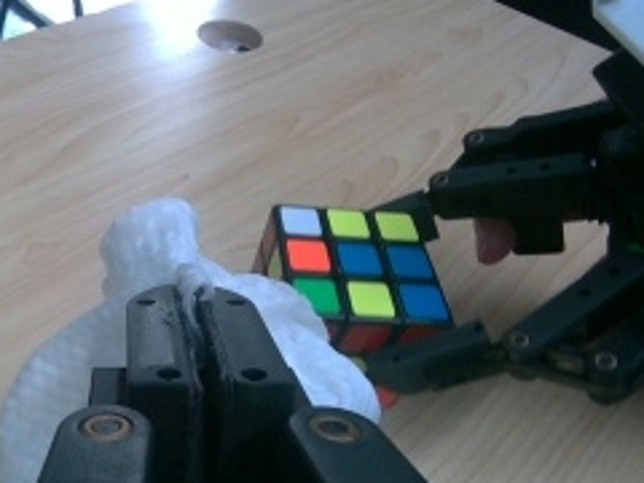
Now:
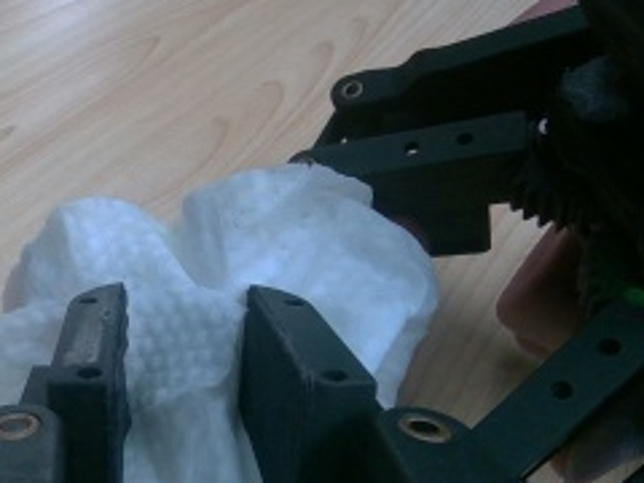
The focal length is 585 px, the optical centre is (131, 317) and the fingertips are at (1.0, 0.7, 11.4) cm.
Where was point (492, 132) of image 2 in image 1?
[562, 164]
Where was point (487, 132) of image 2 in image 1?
[559, 164]
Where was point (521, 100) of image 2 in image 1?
[582, 147]
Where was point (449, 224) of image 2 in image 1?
[534, 226]
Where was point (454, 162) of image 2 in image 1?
[538, 180]
